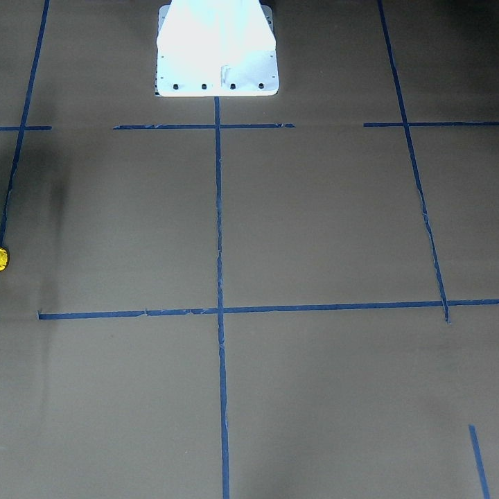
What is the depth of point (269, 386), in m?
0.782
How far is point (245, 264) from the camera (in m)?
0.872
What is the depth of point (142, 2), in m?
1.131
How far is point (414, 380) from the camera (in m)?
0.801
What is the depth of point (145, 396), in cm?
77.1
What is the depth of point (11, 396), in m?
0.760
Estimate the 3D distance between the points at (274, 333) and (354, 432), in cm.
20.3
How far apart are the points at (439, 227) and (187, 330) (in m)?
0.516
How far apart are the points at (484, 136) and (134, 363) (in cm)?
84.0
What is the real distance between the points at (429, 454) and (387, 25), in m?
0.937
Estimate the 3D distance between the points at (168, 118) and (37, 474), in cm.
68.6
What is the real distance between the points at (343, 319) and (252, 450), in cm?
26.5
